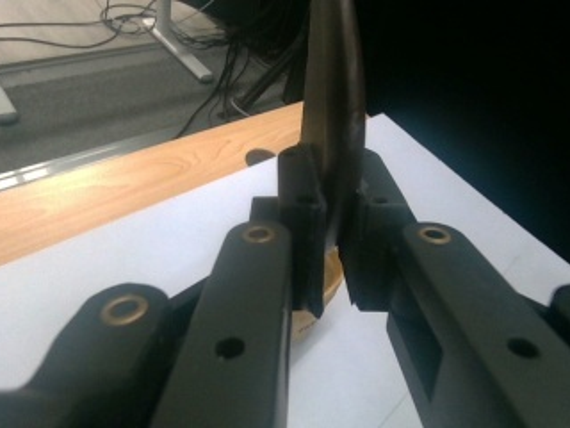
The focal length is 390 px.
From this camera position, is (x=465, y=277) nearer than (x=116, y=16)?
Yes

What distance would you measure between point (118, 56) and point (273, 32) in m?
0.703

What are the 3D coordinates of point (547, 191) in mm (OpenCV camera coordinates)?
(455, -39, 648)

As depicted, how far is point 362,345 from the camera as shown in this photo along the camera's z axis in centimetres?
36.7

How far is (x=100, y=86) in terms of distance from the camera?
4.880ft

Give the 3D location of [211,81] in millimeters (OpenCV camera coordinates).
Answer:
(-320, -578, 1693)

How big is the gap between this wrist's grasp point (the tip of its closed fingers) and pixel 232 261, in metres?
0.041

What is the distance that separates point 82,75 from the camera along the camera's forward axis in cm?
150.1

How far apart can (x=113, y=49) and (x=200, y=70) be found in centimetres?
37.3

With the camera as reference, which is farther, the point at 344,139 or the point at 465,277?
the point at 344,139

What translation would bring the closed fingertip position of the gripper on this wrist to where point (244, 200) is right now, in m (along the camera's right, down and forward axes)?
(-0.054, -0.011, 0.339)

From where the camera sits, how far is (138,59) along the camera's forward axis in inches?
65.43

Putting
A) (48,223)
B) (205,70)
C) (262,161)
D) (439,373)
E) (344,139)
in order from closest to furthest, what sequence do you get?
(439,373) < (344,139) < (48,223) < (262,161) < (205,70)

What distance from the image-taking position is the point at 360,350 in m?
0.363

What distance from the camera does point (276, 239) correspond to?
0.259 ft

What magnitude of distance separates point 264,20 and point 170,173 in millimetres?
1608

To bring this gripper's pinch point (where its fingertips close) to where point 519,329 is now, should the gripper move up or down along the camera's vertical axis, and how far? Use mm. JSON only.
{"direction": "down", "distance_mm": 21}

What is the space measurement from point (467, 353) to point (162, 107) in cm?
159.0

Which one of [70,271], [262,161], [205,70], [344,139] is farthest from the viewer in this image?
[205,70]

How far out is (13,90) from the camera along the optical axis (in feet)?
4.458

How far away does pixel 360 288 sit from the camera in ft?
0.305

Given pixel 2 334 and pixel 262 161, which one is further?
pixel 262 161

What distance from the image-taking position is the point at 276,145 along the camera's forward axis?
1.817ft

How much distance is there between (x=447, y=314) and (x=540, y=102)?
27.42 inches

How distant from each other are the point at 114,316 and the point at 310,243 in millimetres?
43

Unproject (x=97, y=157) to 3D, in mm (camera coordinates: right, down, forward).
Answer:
(-602, -180, 1259)

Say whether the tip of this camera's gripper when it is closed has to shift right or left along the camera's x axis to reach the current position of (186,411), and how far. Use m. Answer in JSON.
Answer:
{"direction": "left", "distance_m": 0.020}
